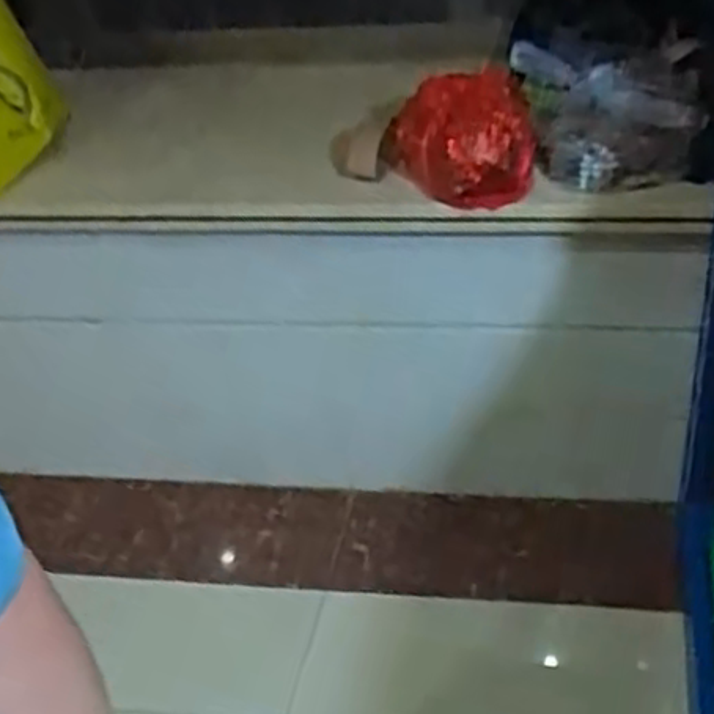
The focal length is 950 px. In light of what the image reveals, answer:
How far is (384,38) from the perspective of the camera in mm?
1506

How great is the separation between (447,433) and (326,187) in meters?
0.456

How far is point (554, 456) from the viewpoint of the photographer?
59.64 inches

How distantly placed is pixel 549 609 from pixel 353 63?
884mm

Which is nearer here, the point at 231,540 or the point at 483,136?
the point at 483,136

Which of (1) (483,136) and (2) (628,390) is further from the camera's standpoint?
(2) (628,390)

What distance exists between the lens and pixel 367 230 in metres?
1.211

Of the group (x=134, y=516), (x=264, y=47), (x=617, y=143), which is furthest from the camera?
(x=264, y=47)

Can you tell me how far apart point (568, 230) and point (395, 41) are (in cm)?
50.9

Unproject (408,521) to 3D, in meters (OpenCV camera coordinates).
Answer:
(0.079, 0.249, 1.423)

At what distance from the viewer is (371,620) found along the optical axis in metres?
1.257

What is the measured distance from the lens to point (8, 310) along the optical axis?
1.459 m

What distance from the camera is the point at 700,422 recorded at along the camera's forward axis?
1.323 m

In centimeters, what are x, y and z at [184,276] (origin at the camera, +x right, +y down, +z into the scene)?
(-23.3, -10.8, 134.2)

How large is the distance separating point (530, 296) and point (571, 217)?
132 millimetres

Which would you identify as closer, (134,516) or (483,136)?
(483,136)

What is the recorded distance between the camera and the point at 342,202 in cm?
121.6

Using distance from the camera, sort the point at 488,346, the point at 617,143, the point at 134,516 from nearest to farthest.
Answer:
the point at 617,143 → the point at 488,346 → the point at 134,516

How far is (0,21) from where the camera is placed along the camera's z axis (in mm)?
1387

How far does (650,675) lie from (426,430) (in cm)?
53.0

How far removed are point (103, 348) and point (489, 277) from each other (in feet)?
1.999

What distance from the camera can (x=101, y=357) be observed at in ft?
4.888

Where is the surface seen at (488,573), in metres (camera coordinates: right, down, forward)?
(0.190, 0.312, 1.343)
